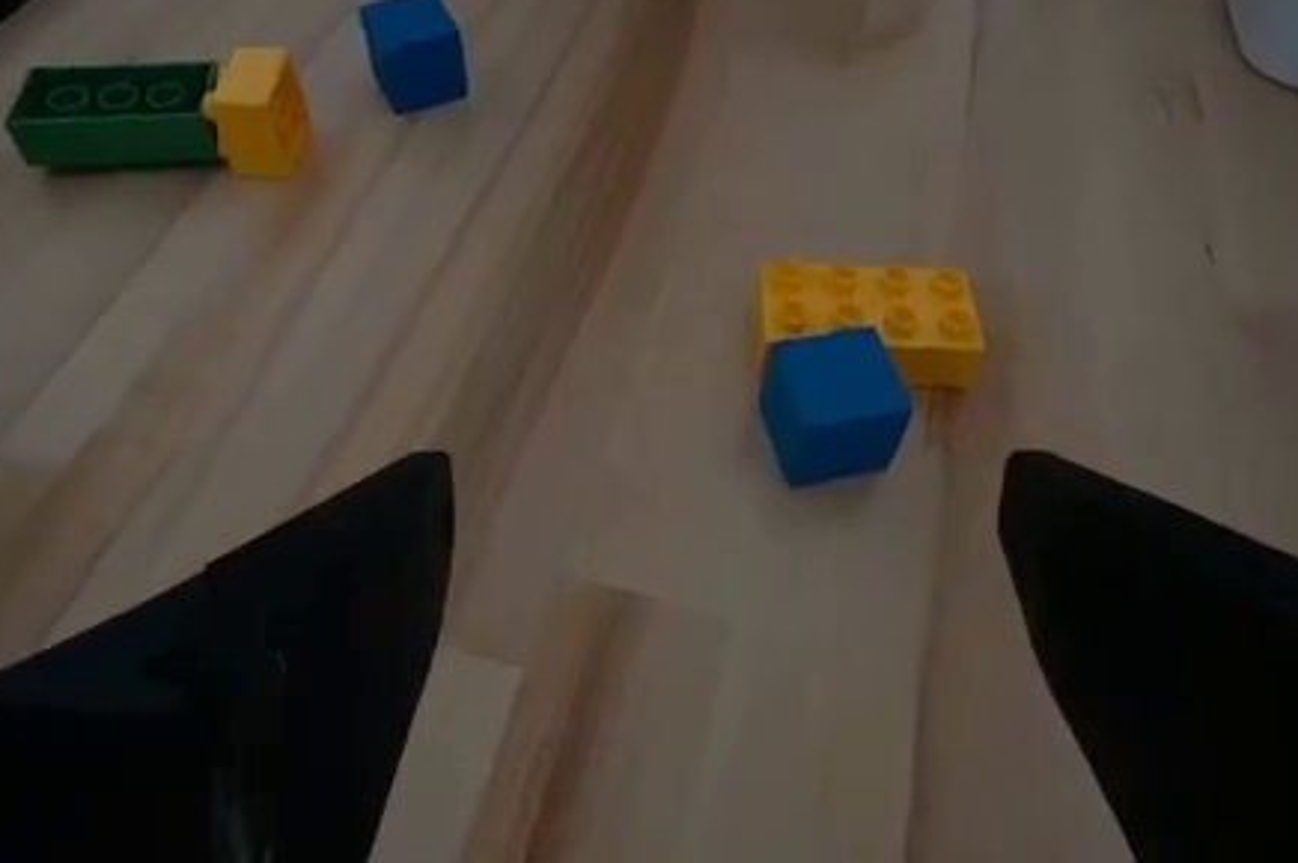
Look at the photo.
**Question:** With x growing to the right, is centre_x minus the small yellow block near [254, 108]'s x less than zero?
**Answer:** no

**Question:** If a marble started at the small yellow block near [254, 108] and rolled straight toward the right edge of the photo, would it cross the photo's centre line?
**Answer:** yes

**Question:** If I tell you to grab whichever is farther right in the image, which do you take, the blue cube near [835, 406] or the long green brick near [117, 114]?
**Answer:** the blue cube

